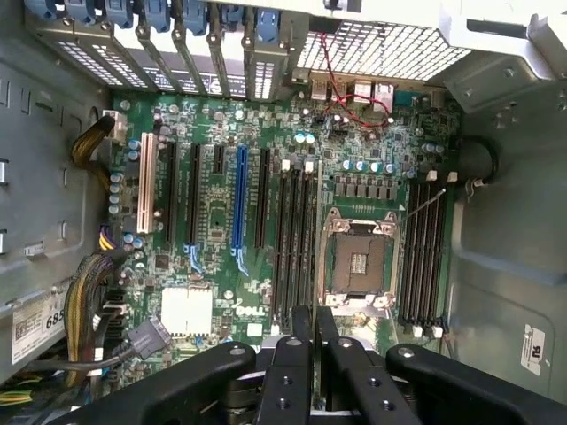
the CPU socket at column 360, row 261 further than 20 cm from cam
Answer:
Yep
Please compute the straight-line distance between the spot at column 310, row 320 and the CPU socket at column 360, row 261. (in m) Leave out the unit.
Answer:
0.209
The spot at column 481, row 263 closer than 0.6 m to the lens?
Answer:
Yep
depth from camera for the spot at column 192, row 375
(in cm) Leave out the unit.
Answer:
8.8
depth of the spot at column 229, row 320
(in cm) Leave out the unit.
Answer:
32.6
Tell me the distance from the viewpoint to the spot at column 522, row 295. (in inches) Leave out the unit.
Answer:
10.1
